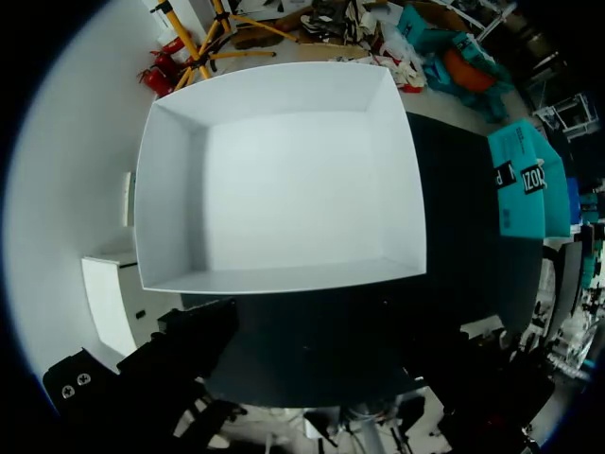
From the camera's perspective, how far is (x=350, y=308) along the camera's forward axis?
0.345 meters

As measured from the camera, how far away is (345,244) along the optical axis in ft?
1.121

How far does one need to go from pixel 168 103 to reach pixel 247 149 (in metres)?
0.179

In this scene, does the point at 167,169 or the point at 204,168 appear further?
the point at 204,168

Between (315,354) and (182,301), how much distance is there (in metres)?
0.296

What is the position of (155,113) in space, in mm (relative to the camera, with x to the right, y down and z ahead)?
(-250, -194, 211)

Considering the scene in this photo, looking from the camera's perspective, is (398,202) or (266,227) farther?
(266,227)

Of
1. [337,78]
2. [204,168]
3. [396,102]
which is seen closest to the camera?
[396,102]

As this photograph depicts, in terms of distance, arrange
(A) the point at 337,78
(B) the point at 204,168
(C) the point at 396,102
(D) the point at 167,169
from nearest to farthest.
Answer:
(C) the point at 396,102 < (A) the point at 337,78 < (D) the point at 167,169 < (B) the point at 204,168

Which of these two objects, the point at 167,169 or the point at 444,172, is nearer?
the point at 167,169

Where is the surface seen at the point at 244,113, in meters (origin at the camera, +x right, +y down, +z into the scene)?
(-0.120, -0.223, 0.316)

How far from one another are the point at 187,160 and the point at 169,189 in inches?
3.65

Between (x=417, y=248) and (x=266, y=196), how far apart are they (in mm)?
253

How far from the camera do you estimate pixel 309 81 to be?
24.3 centimetres

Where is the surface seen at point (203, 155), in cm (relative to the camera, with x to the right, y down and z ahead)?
(-20.7, -15.2, 33.7)

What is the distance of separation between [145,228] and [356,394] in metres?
0.542

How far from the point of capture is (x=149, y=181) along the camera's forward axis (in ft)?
0.738

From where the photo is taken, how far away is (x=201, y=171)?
338 mm

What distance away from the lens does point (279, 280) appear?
25.9cm

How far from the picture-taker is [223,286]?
0.235 metres

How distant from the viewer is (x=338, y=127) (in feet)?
1.107

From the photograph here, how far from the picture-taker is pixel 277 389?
347 mm

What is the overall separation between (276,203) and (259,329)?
23.9 cm
